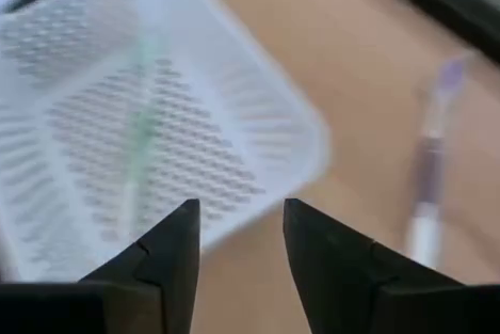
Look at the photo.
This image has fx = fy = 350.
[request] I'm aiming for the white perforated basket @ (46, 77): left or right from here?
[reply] Left
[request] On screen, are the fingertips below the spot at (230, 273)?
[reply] No
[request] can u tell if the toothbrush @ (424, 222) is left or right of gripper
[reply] Right
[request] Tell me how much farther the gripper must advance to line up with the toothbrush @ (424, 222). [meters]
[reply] 0.088 meters
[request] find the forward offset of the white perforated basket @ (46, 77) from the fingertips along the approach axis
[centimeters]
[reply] 15.6 centimeters
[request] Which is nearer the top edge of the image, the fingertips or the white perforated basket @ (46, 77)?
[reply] The white perforated basket @ (46, 77)
